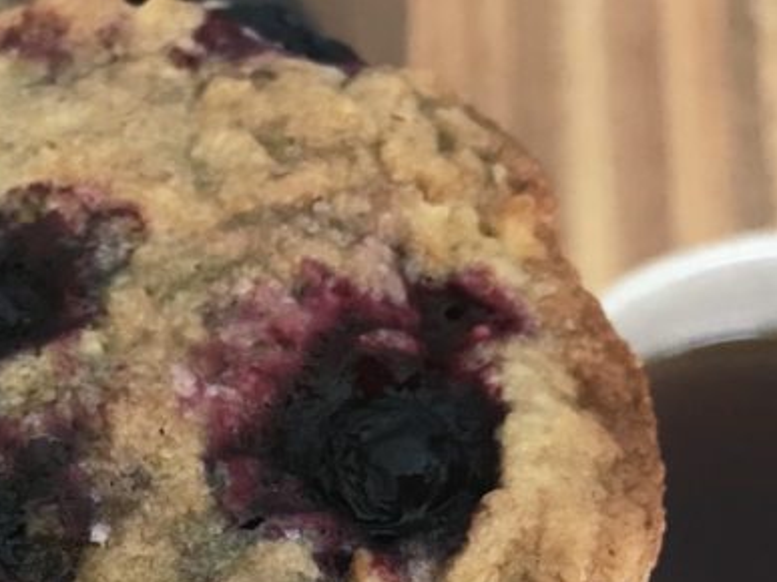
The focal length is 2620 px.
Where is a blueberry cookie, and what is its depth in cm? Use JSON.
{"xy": [1, 530], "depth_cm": 21.4}
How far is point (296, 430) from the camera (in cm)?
21.4
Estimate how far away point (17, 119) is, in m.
0.228
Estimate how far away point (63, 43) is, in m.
0.234
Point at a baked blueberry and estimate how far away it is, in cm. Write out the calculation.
Location: (412, 460)
Endpoints: (318, 484), (496, 436)
Size in the image = √((496 − 318)² + (484 − 436)²) = 184 px
Actual size ≈ 1.5 cm
Distance from the camera = focal length × actual size ÷ size in the image = 2620 × 1.5 ÷ 184 = 21.4 cm
